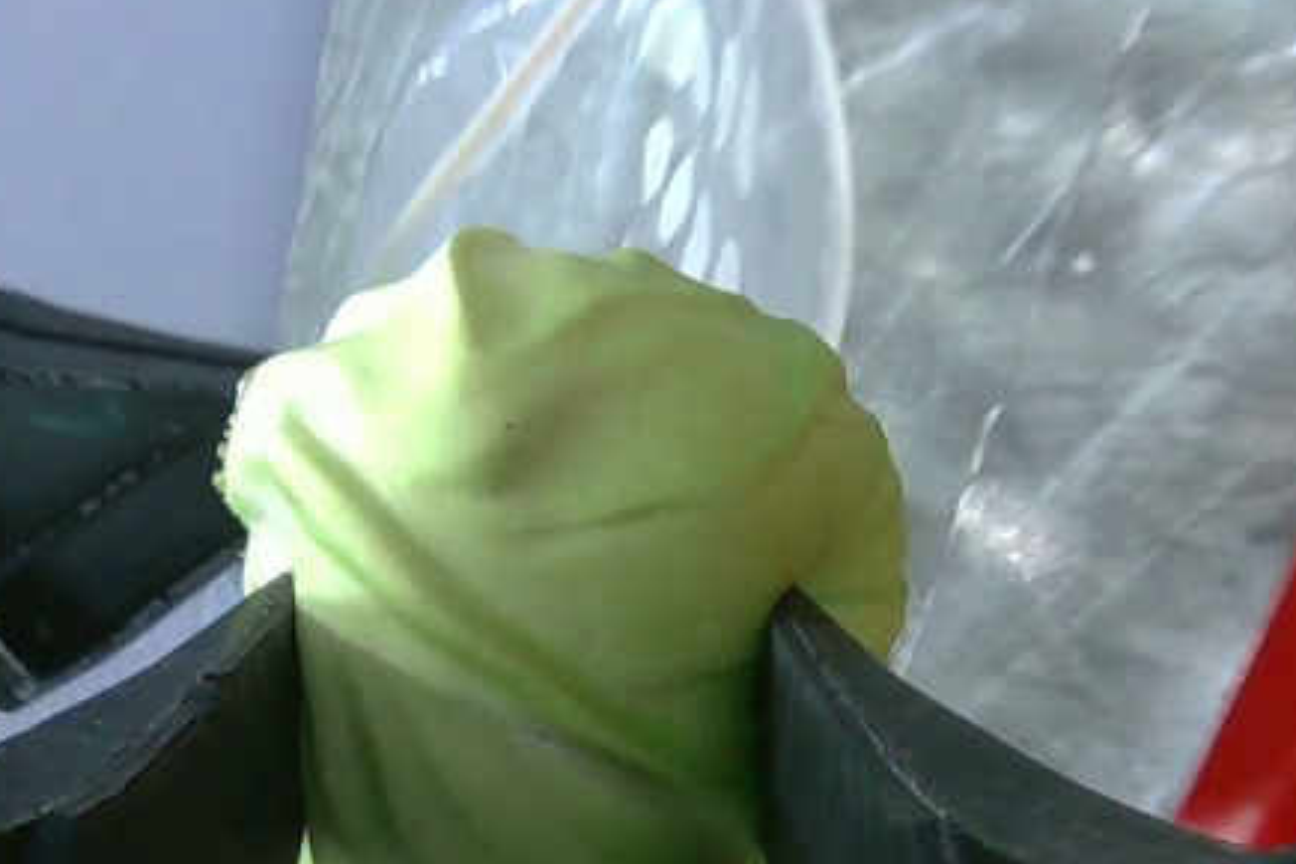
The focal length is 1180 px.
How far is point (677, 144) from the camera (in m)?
0.414
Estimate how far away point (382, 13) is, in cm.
61.7
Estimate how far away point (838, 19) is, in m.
0.357
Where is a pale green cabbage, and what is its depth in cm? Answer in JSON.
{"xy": [543, 478], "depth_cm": 12.1}
